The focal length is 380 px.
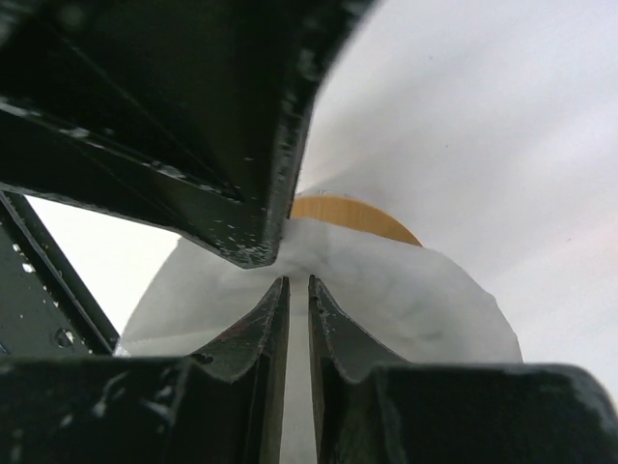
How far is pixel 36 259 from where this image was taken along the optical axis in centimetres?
30.3

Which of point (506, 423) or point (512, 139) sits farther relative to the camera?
point (512, 139)

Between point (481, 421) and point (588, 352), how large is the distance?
33.5 cm

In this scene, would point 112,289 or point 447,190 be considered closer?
point 447,190

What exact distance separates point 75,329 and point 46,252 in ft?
0.220

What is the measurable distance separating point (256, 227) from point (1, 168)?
1.92 inches

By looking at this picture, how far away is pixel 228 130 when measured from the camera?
0.062 meters

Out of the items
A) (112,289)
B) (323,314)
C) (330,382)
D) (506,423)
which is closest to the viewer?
(506,423)

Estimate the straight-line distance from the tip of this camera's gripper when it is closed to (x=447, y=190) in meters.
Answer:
0.168

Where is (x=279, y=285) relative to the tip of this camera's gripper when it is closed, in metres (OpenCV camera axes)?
(-0.006, -0.003, -0.018)

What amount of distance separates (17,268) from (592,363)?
18.15 inches

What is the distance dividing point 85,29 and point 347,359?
0.226ft

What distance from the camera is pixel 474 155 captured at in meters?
0.265

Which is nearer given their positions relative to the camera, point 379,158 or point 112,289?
point 379,158

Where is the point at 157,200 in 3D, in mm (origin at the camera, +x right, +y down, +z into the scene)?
(-35, -8, 87)

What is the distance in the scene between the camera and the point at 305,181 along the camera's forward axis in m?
0.276

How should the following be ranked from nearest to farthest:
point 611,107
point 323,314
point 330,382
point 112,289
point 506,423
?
point 506,423, point 330,382, point 323,314, point 611,107, point 112,289

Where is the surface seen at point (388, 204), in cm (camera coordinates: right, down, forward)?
(5.8, -2.2, 27.6)

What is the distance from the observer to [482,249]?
0.278m

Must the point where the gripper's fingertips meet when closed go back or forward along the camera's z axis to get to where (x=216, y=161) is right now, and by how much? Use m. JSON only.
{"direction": "back", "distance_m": 0.079}

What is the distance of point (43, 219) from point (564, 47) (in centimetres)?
39.8

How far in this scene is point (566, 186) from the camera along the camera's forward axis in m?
0.265

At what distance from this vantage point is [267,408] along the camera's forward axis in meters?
0.076

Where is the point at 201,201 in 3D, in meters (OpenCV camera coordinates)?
(-0.024, -0.007, 0.083)

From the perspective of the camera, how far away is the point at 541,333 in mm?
287

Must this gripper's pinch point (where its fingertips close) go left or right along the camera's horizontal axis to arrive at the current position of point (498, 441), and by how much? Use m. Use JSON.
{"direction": "right", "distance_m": 0.019}

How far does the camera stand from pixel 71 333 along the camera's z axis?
0.312 meters
